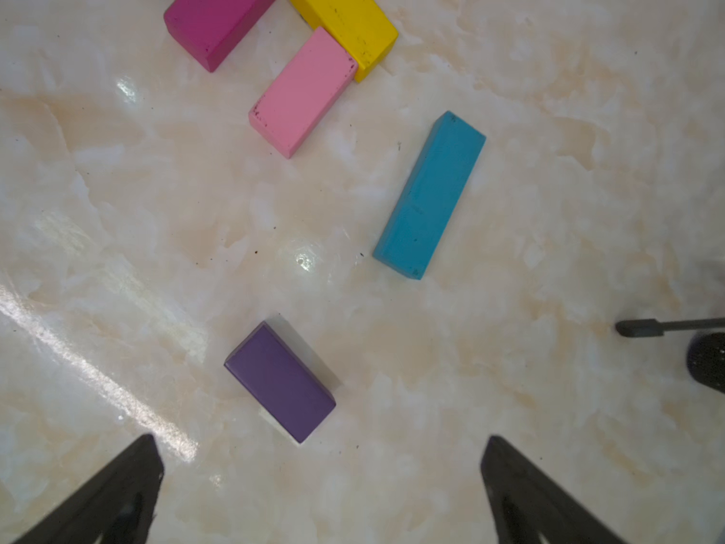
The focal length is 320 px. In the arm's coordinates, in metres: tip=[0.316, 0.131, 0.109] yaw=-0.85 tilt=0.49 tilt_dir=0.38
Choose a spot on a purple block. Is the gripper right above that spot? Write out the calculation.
Purple block: pixel (278, 380)
Spot straight below the gripper: (299, 376)
Gap right in the picture ≈ -0.011 m
Gap up in the picture ≈ -0.002 m
Picture right, in the arm's axes = (cos(yaw), sin(yaw)) = (cos(-0.85), sin(-0.85)) = (0.660, -0.751)
Picture up, in the arm's axes = (-sin(yaw), cos(yaw)) = (0.751, 0.660)
Move = gap right × picture right + gap up × picture up = -0.011 × (0.660, -0.751) + (-0.002) × (0.751, 0.660) = (-0.009, 0.007) m
New position = tip + move = (0.316, 0.131) + (-0.009, 0.007) = (0.307, 0.138) m
Length of the move = √((-0.009)² + 0.007²) = 0.011 m
Lined up (within 0.02 m)? 0.011 < 0.02, so yes
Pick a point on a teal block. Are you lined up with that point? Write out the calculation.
Teal block: pixel (429, 195)
Spot straight below the gripper: (299, 376)
Gap right in the picture ≈ 0.076 m
Gap up in the picture ≈ 0.098 m
Picture right, in the arm's axes = (cos(yaw), sin(yaw)) = (cos(-0.85), sin(-0.85)) = (0.660, -0.751)
Picture up, in the arm's axes = (-sin(yaw), cos(yaw)) = (0.751, 0.660)
Move = gap right × picture right + gap up × picture up = 0.076 × (0.660, -0.751) + 0.098 × (0.751, 0.660) = (0.124, 0.008) m
New position = tip + move = (0.316, 0.131) + (0.124, 0.008) = (0.440, 0.139) m
Length of the move = √(0.124² + 0.008²) = 0.124 m
Lined up (within 0.02 m)? 0.124 ≥ 0.02, so no
